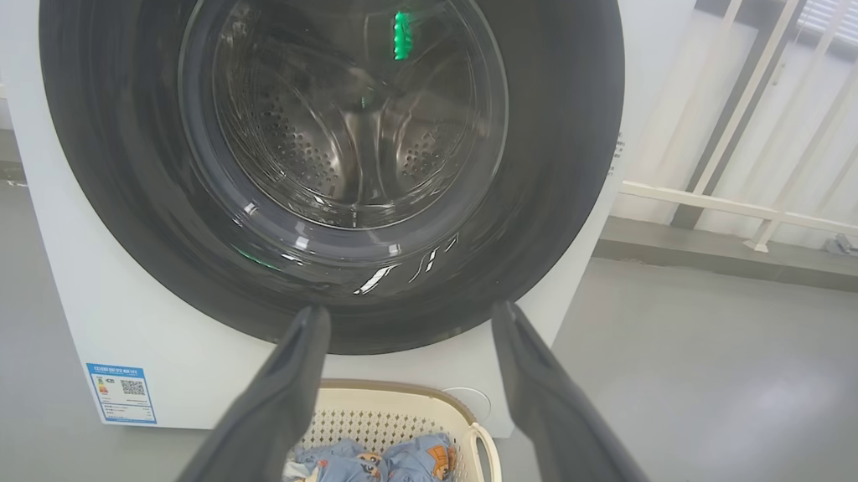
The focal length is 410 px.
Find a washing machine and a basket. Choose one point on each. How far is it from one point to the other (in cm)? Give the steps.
Washing machine: pixel (319, 121), depth ~ 43.0 cm
Basket: pixel (379, 414), depth ~ 57.9 cm
Offset across the image ~ 36.2 cm
Depth offset = 57.9 - 43.0 = 14.9 cm
Total distance = sqrt(offset across the image**2 + depth offset**2) = sqrt(36.2**2 + 14.9**2) = 39.1 cm
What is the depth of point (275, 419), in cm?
7.7
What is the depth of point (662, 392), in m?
0.883
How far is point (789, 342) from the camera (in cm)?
116.2
